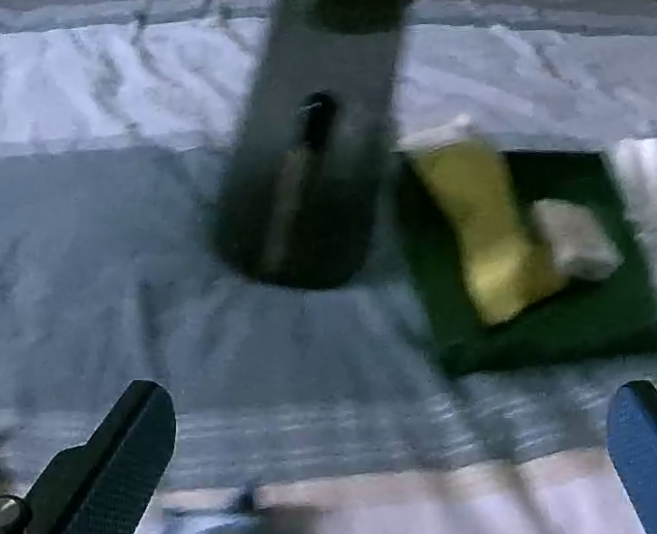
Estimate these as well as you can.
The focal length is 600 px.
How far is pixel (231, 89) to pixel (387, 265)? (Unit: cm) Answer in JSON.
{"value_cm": 30.1}

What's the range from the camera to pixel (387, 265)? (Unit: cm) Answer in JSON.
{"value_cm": 46.2}

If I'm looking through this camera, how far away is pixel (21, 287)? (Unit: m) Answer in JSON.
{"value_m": 0.417}

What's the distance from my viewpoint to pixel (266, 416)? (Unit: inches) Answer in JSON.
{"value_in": 14.2}

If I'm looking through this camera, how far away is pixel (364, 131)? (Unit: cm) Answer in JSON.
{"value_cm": 36.7}

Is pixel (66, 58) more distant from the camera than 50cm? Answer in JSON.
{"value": true}

